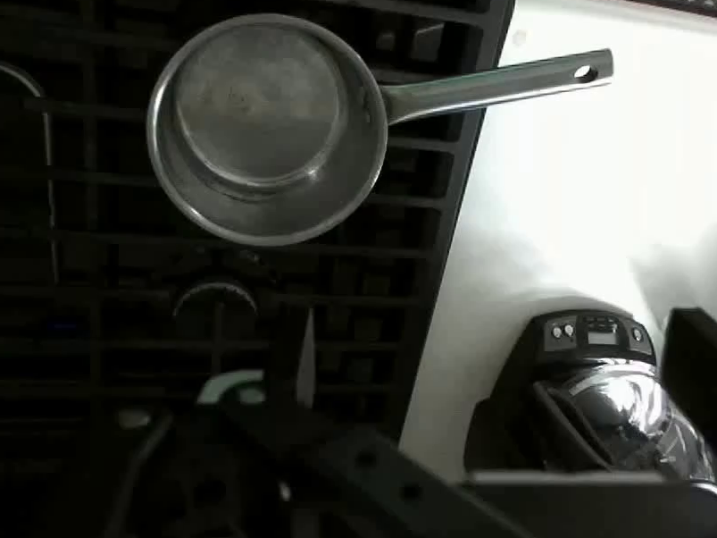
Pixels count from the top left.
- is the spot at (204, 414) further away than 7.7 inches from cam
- no
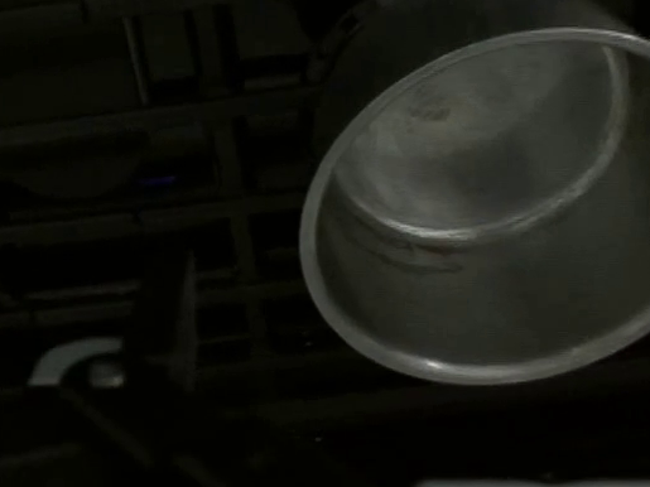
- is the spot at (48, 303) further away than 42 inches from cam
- no
